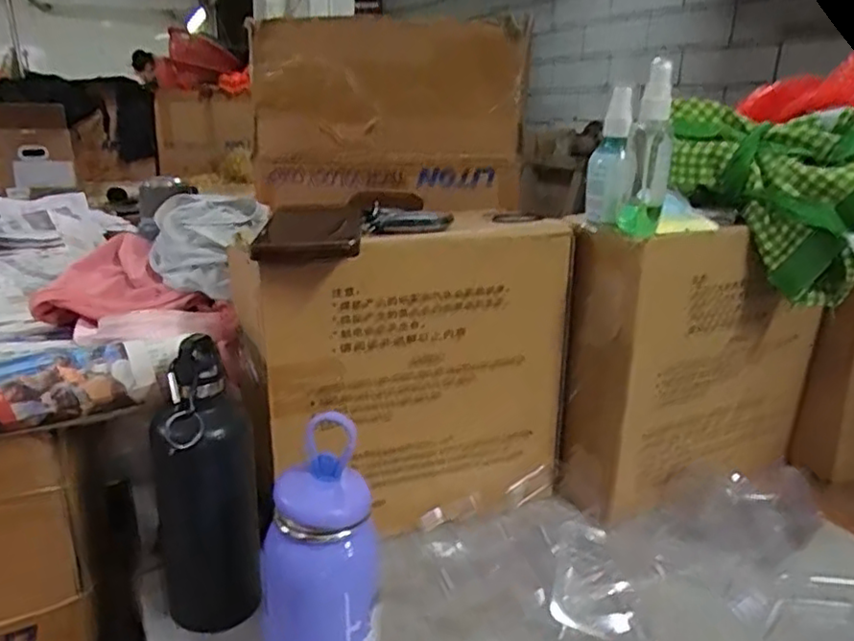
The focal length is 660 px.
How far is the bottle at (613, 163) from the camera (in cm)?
58.7
